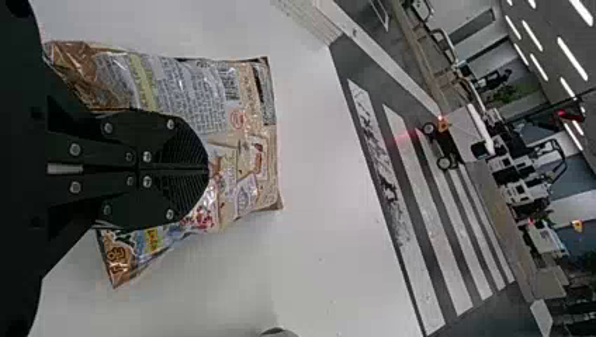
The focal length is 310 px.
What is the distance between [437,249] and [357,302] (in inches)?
112.37

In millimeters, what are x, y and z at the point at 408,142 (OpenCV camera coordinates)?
(1265, -296, 3658)

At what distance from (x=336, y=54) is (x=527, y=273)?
225.51 inches

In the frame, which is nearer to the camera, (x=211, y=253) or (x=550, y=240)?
(x=211, y=253)

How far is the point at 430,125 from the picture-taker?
171.88 inches

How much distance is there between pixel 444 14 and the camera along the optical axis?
1155.3 centimetres

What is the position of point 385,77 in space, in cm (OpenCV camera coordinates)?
(112.1, -120.8, 411.5)

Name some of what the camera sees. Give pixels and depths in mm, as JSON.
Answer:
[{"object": "creased bag", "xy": [242, 132], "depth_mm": 281}]

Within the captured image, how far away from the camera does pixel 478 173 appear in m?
6.50

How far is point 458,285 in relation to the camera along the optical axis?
9.668 feet

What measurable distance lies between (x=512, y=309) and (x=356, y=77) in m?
3.81

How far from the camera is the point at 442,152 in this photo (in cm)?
476.8

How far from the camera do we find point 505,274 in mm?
4701

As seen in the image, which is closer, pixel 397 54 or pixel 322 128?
pixel 322 128

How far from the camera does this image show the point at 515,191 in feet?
25.37

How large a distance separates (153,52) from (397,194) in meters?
2.61

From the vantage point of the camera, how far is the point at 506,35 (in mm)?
12551

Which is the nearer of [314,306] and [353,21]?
[314,306]
